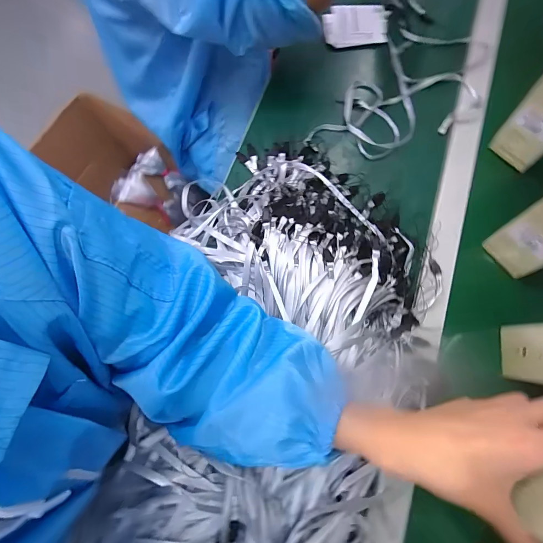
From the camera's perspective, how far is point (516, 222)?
350 mm

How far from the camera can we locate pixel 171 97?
657mm

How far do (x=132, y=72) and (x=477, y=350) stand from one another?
0.825 metres

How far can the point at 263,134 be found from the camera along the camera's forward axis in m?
0.517

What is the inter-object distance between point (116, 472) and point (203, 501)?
0.099 metres

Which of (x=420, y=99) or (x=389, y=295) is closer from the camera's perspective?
(x=389, y=295)

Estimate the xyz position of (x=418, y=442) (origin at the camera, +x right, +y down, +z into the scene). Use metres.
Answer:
(0.109, 0.125, 0.234)

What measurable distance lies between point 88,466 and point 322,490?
0.225 meters

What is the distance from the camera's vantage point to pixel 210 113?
0.664 meters

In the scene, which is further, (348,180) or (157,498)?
(348,180)

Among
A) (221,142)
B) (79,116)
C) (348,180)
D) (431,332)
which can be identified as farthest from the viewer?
(79,116)

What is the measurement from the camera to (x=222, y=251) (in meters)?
0.399

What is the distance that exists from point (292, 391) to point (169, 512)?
0.204 m

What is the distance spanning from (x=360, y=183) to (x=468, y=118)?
208 mm

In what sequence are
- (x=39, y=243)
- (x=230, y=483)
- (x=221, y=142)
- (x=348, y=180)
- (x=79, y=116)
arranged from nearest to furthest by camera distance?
(x=39, y=243) < (x=230, y=483) < (x=348, y=180) < (x=221, y=142) < (x=79, y=116)

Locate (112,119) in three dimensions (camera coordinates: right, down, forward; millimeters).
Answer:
(-417, -406, 878)

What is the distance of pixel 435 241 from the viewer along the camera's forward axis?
0.417m

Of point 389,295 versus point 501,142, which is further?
point 501,142

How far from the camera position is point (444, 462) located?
0.744 feet

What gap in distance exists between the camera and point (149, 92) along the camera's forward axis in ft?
2.323

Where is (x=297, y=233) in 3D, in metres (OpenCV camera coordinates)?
(0.032, -0.046, 0.377)

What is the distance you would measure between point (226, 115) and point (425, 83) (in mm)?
381

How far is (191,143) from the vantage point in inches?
28.02
